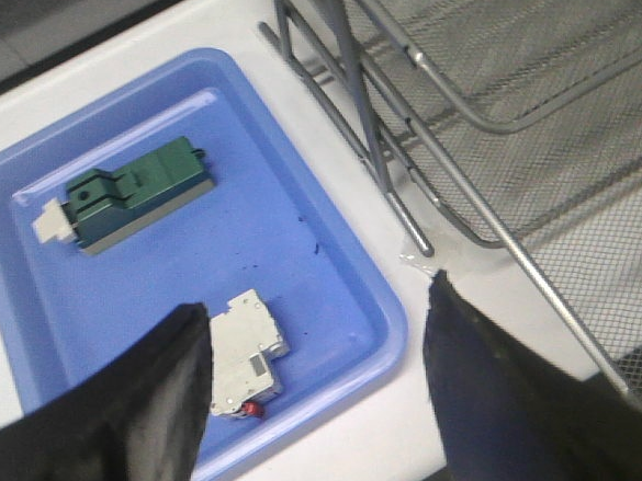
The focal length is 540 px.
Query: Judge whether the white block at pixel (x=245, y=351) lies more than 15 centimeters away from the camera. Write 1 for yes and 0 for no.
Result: 1
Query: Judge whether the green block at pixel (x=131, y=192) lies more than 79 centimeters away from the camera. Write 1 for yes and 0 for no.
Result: 0
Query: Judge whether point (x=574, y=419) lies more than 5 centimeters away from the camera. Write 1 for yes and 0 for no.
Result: 1
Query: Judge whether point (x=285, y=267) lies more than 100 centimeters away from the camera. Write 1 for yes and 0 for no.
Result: 0
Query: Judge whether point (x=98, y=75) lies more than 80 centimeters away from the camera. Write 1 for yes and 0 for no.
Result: 0
